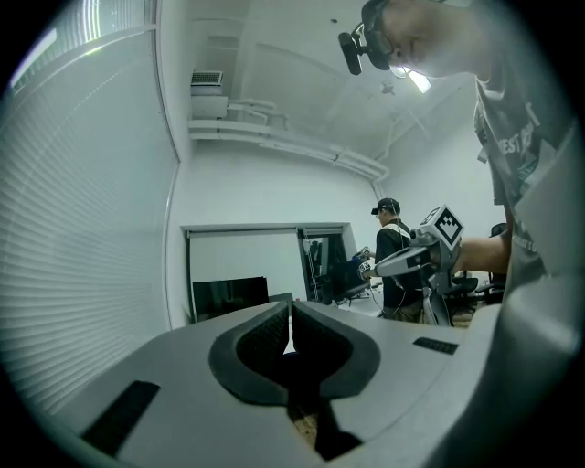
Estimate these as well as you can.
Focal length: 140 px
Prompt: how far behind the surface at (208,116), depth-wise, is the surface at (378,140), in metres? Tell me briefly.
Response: 1.00 m behind.

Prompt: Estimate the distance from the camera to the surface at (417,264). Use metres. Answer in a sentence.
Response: That's 0.20 m.

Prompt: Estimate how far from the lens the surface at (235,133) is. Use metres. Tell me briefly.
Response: Roughly 1.39 m from the viewpoint.

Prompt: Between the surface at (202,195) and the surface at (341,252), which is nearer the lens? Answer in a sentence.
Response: It looks like the surface at (202,195) is nearer.

